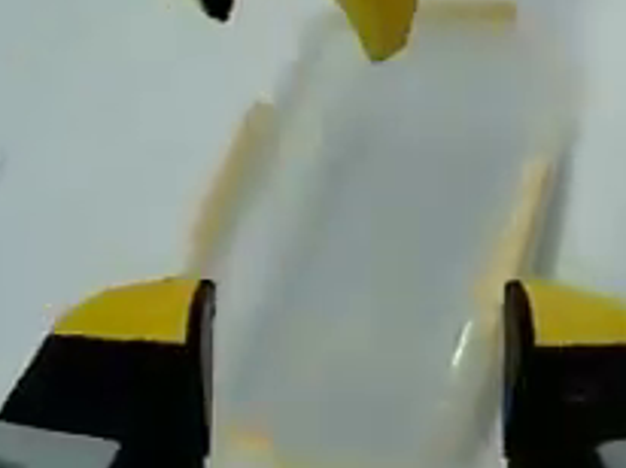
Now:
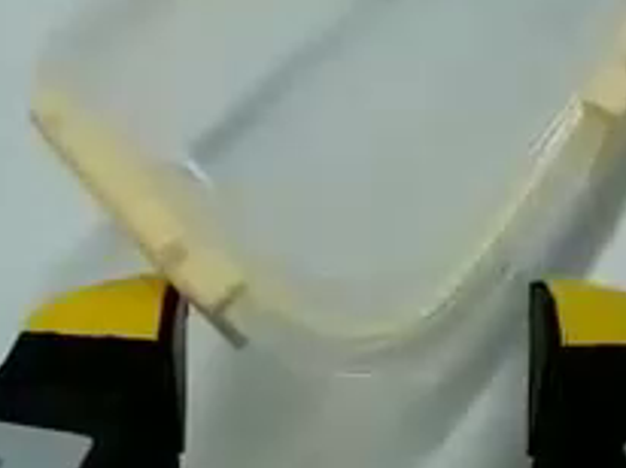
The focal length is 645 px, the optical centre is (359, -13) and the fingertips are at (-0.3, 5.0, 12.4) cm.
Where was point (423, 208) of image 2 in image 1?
[421, 347]
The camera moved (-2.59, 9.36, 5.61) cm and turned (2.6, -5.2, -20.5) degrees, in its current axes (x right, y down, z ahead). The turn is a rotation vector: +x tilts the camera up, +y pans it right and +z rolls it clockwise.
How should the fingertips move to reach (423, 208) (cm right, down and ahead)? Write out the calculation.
Match in image 1: (421, 347)
Lens distortion: too large to triangulate
Depth ≈ 15.0 cm
Right of the camera ≈ 1.6 cm
Down from the camera ≈ 5.4 cm
Offset = (right, down, depth) - fingertips = (1.6, 5.4, 15.0) - (-0.3, 5.0, 12.4) = (1.9, 0.4, 2.6) cm
Between the fingers? no
